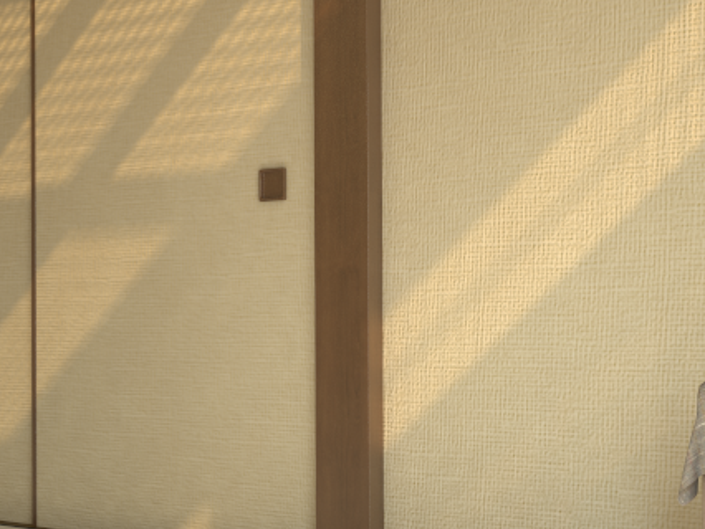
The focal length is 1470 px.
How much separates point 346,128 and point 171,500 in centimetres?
138

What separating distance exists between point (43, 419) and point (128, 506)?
49cm

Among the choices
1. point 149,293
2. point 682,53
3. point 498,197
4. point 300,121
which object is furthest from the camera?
point 149,293

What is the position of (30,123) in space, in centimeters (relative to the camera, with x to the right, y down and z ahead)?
(-116, -51, 521)

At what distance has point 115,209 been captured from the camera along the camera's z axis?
194 inches

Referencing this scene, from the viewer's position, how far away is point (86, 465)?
4.97m

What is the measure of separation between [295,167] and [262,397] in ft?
2.36

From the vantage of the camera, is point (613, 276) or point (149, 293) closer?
point (613, 276)

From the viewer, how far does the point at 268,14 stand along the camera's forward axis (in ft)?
15.0

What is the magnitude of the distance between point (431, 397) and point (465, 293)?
32cm

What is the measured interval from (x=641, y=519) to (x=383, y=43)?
154 centimetres

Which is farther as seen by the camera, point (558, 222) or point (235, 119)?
point (235, 119)

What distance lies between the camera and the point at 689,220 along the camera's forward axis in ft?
12.5

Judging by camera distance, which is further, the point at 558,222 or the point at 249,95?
the point at 249,95

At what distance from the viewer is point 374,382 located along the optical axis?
4.27 metres

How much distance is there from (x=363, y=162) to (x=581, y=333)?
2.65 ft

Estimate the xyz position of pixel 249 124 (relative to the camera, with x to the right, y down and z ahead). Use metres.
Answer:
(-0.33, -0.44, 4.62)

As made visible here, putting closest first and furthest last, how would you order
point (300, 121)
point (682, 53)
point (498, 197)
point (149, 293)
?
point (682, 53), point (498, 197), point (300, 121), point (149, 293)

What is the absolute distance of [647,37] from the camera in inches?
153

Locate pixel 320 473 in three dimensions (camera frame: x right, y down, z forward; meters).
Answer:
(-0.10, 0.62, 4.33)

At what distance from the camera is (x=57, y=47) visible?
5.11 m

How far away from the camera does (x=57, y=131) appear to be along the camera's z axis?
16.7 feet

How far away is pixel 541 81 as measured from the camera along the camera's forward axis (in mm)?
4052
